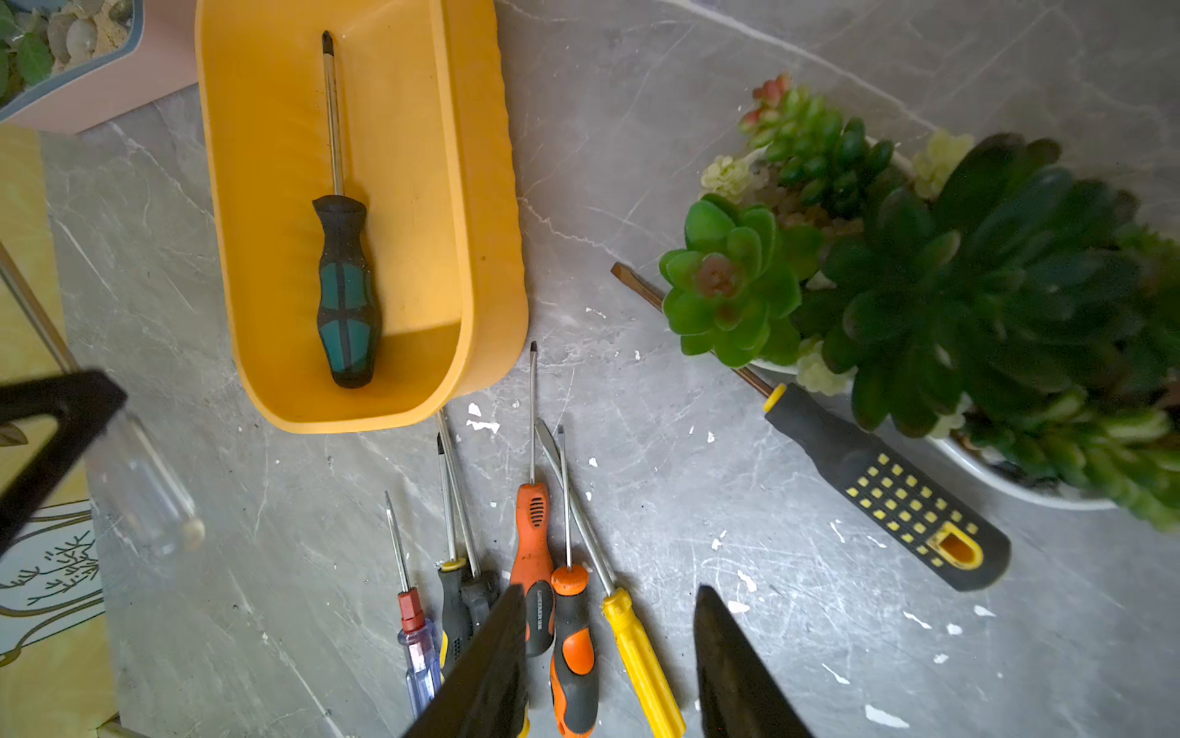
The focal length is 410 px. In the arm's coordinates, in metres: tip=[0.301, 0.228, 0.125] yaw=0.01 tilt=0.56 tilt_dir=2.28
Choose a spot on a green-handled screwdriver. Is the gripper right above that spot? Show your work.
Green-handled screwdriver: at (350, 316)
Going straight down, the gripper lands at: (687, 465)
Error right in the image ≈ -0.200 m
Error up in the image ≈ 0.073 m
Image right, in the arm's axes = (cos(yaw), sin(yaw)) = (cos(0.01), sin(0.01)) = (1.000, 0.010)
Image up, in the arm's axes = (-sin(yaw), cos(yaw)) = (-0.010, 1.000)
Move = error right × image right + error up × image up = -0.200 × (1.000, 0.010) + 0.073 × (-0.010, 1.000) = (-0.201, 0.071) m
New position = tip + move = (0.301, 0.228) + (-0.201, 0.071) = (0.100, 0.299) m
Length of the move = √((-0.201)² + 0.071²) = 0.213 m
Lined up (within 0.02 m)? 0.213 ≥ 0.02, so no
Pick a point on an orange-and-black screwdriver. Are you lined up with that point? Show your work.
Orange-and-black screwdriver: at (571, 667)
Going straight down, the gripper lands at: (687, 465)
Error right in the image ≈ -0.055 m
Error up in the image ≈ -0.101 m
Image right, in the arm's axes = (cos(yaw), sin(yaw)) = (cos(0.01), sin(0.01)) = (1.000, 0.010)
Image up, in the arm's axes = (-sin(yaw), cos(yaw)) = (-0.010, 1.000)
Move = error right × image right + error up × image up = -0.055 × (1.000, 0.010) + (-0.101) × (-0.010, 1.000) = (-0.054, -0.102) m
New position = tip + move = (0.301, 0.228) + (-0.054, -0.102) = (0.247, 0.126) m
Length of the move = √((-0.054)² + (-0.102)²) = 0.115 m
Lined up (within 0.02 m)? 0.115 ≥ 0.02, so no
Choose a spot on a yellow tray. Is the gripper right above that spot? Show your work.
Yellow tray: at (424, 116)
Going straight down, the gripper lands at: (687, 465)
Error right in the image ≈ -0.161 m
Error up in the image ≈ 0.188 m
Image right, in the arm's axes = (cos(yaw), sin(yaw)) = (cos(0.01), sin(0.01)) = (1.000, 0.010)
Image up, in the arm's axes = (-sin(yaw), cos(yaw)) = (-0.010, 1.000)
Move = error right × image right + error up × image up = -0.161 × (1.000, 0.010) + 0.188 × (-0.010, 1.000) = (-0.163, 0.186) m
New position = tip + move = (0.301, 0.228) + (-0.163, 0.186) = (0.138, 0.414) m
Length of the move = √((-0.163)² + 0.186²) = 0.247 m
Lined up (within 0.02 m)? 0.247 ≥ 0.02, so no
